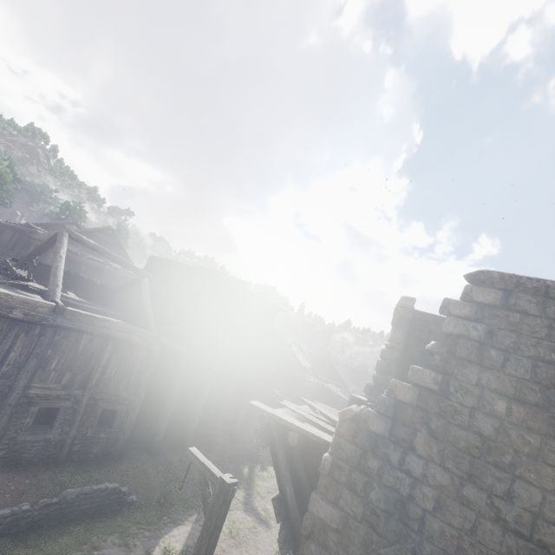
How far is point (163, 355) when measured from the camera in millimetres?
20719

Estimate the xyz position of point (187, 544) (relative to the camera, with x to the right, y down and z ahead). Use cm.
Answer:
(-321, 954, 993)

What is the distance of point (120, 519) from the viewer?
32.4ft

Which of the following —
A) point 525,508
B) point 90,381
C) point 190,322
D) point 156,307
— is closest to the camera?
point 525,508

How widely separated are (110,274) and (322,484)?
99.3ft

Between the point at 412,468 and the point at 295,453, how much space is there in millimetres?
3408

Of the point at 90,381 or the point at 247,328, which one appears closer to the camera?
the point at 90,381

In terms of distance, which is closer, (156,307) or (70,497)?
(70,497)

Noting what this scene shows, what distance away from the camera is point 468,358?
560 cm

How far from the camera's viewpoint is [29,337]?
10.2m

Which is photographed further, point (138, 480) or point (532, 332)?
point (138, 480)

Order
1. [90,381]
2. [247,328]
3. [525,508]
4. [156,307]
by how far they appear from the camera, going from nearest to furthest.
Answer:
[525,508] → [90,381] → [156,307] → [247,328]

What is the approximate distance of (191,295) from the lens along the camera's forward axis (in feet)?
60.6

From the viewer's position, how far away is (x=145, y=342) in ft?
44.6

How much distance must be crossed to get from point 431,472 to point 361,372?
70618mm

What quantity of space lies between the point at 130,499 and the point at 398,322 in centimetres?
1237

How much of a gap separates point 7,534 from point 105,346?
6099 mm

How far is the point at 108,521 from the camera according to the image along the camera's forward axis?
9586 mm

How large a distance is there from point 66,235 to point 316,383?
26.4 metres

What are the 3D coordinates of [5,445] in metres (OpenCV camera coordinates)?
(-9.83, 6.07, 10.03)

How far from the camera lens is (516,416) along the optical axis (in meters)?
5.07

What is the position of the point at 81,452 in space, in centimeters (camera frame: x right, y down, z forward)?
(-847, 757, 1202)

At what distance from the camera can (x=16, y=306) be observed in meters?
9.83
